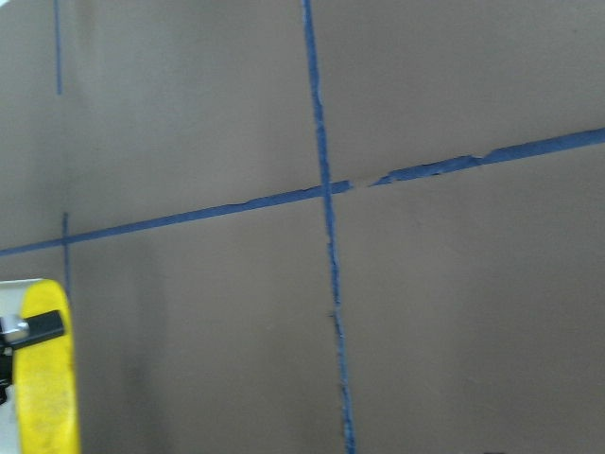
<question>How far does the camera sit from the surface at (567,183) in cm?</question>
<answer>30.0 cm.</answer>
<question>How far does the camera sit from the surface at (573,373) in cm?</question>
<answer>29.6 cm.</answer>
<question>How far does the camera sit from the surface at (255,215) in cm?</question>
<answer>43.3 cm.</answer>
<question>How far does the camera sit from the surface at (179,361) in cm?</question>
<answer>48.1 cm.</answer>
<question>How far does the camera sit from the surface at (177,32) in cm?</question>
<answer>49.6 cm.</answer>
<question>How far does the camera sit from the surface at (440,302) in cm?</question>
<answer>34.2 cm.</answer>
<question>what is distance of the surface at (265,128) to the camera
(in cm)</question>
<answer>43.0 cm.</answer>
